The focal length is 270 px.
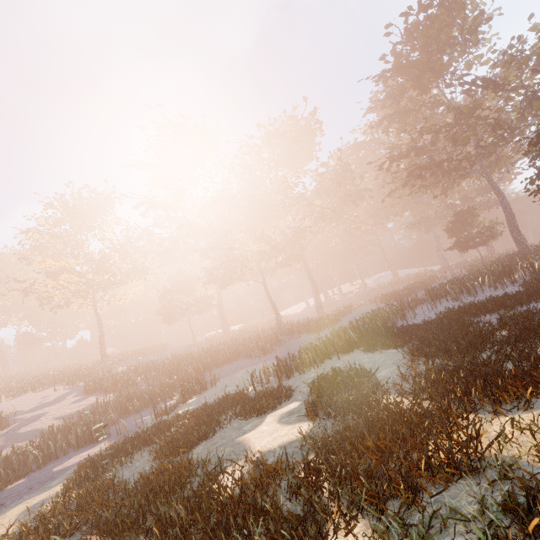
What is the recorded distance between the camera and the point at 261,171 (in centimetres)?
4509

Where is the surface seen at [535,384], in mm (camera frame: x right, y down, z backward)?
(5260, 2266, -5352)

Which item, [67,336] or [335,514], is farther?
[67,336]

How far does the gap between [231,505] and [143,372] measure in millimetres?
29421

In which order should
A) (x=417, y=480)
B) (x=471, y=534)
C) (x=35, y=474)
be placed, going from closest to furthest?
(x=471, y=534) → (x=417, y=480) → (x=35, y=474)

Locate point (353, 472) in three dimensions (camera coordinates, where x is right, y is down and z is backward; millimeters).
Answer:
(1439, 3500, -4676)

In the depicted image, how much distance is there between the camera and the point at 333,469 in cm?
528

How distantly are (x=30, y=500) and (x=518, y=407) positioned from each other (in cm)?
1527

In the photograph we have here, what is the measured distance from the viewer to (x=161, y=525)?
5.31 meters

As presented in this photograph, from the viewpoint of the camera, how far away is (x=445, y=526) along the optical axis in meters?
3.30

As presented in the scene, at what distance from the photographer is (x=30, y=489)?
1105 cm

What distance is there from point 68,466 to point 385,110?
187 ft

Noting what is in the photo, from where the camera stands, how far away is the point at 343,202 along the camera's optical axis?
42.1 meters

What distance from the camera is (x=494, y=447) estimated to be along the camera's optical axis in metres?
4.33

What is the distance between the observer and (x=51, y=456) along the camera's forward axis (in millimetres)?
15938

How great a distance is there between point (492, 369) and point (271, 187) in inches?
1741

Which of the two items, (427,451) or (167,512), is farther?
(167,512)

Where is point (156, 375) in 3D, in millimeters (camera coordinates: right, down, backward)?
(-11237, 10401, -26734)

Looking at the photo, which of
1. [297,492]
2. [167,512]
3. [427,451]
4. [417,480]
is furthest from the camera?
[167,512]

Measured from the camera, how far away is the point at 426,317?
16.4 m

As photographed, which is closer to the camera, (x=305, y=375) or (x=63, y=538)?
(x=63, y=538)

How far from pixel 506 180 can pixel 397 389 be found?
2360 inches

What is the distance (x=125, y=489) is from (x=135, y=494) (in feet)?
1.22
